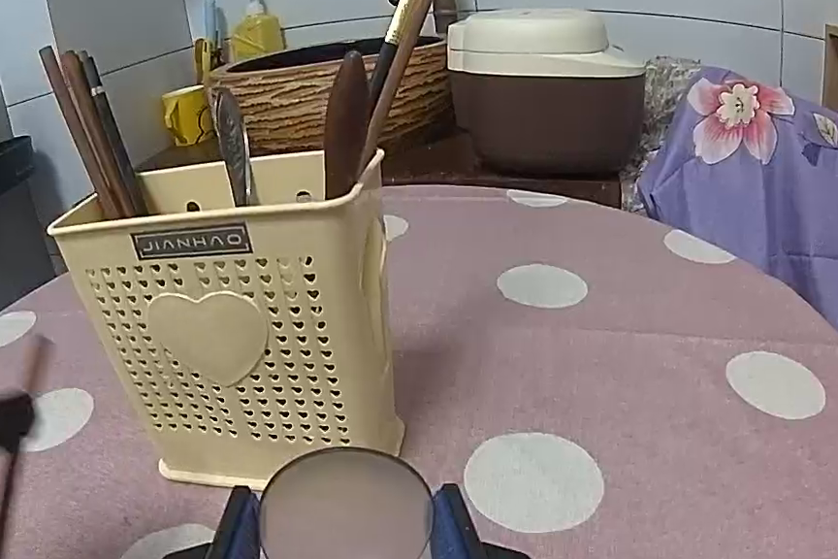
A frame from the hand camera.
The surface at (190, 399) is 59 mm above the table.
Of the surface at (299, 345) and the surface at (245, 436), the surface at (299, 345) is higher.
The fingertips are 124 mm off the table.
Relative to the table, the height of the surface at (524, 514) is 0 mm.
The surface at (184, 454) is 19 mm above the table.
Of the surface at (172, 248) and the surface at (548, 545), the surface at (172, 248) is higher.
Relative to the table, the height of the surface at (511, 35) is 171 mm.
